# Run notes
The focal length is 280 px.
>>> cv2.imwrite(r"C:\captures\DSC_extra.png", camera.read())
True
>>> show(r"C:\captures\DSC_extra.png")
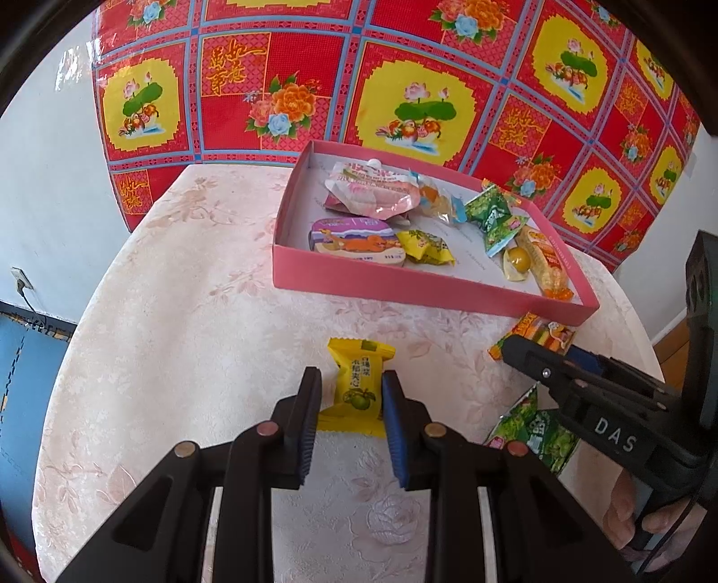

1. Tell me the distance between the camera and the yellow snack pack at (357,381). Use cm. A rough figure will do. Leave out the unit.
11
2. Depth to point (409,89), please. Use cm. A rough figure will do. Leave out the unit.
19
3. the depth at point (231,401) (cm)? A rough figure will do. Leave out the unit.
11
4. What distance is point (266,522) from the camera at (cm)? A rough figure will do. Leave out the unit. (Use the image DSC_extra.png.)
5
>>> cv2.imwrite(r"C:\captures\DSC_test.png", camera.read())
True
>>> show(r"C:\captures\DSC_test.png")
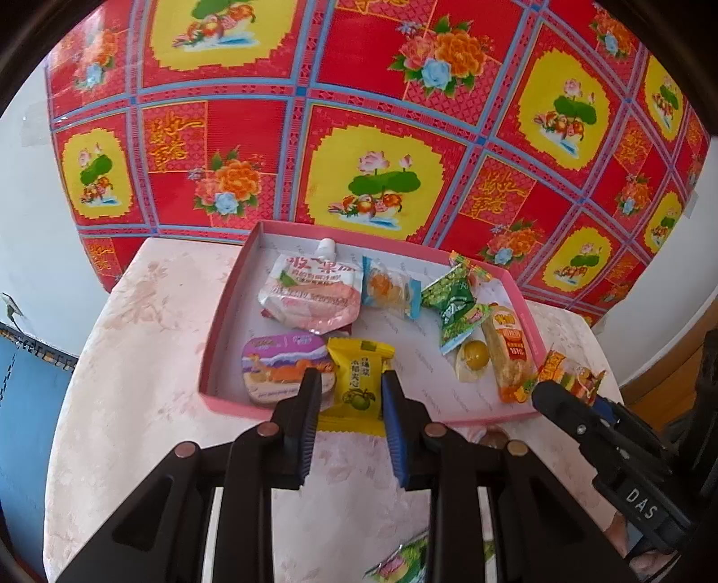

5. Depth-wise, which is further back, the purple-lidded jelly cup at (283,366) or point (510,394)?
point (510,394)
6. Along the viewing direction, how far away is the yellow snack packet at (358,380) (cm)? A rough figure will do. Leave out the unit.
11
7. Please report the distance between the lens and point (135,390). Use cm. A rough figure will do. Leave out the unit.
14
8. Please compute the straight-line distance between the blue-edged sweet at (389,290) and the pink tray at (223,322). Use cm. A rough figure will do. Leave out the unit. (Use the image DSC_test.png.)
13
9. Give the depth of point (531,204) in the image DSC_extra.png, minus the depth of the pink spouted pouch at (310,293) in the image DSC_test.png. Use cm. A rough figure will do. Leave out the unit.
8
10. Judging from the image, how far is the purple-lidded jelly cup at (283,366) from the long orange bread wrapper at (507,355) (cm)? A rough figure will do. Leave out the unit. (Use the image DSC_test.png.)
19
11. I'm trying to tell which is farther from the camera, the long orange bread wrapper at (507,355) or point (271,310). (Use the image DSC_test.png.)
long orange bread wrapper at (507,355)
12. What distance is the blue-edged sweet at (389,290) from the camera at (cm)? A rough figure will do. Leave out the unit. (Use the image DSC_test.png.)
22
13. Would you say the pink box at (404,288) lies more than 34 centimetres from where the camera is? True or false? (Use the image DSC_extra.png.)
False
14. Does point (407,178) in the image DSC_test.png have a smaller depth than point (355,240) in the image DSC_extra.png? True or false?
False
